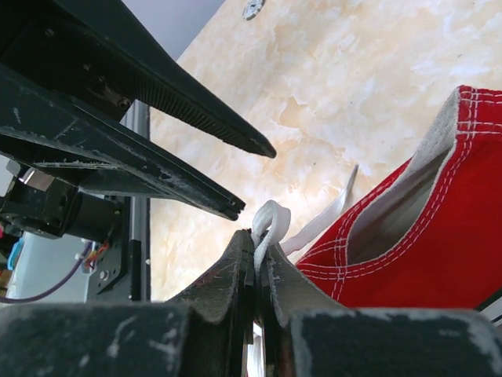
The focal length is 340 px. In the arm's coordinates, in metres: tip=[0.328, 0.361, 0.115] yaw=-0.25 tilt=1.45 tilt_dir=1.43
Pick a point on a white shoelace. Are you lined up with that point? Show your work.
White shoelace: at (271, 220)
Going straight down, the gripper lands at: (257, 237)
Offset right in the image ≈ 0.026 m
Offset up in the image ≈ -0.008 m (measured parallel to the ground, though from here the point appears above the landing spot)
Image right, in the arm's axes = (cos(yaw), sin(yaw)) = (cos(-0.25), sin(-0.25)) = (0.969, -0.247)
Image up, in the arm's axes = (-sin(yaw), cos(yaw)) = (0.247, 0.969)
Move = offset right × image right + offset up × image up = 0.026 × (0.969, -0.247) + (-0.008) × (0.247, 0.969) = (0.023, -0.014) m
New position = tip + move = (0.328, 0.361) + (0.023, -0.014) = (0.351, 0.347) m
Length of the move = √(0.023² + (-0.014)²) = 0.027 m
Lined up (within 0.02 m)? 0.027 ≥ 0.02, so no
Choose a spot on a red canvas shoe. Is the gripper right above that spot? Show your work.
Red canvas shoe: at (467, 235)
Going straight down, the gripper lands at: (257, 237)
Offset right in the image ≈ 0.074 m
Offset up in the image ≈ -0.009 m
Image right, in the arm's axes = (cos(yaw), sin(yaw)) = (cos(-0.25), sin(-0.25)) = (0.969, -0.247)
Image up, in the arm's axes = (-sin(yaw), cos(yaw)) = (0.247, 0.969)
Move = offset right × image right + offset up × image up = 0.074 × (0.969, -0.247) + (-0.009) × (0.247, 0.969) = (0.069, -0.027) m
New position = tip + move = (0.328, 0.361) + (0.069, -0.027) = (0.397, 0.334) m
Length of the move = √(0.069² + (-0.027)²) = 0.074 m
Lined up (within 0.02 m)? 0.074 ≥ 0.02, so no
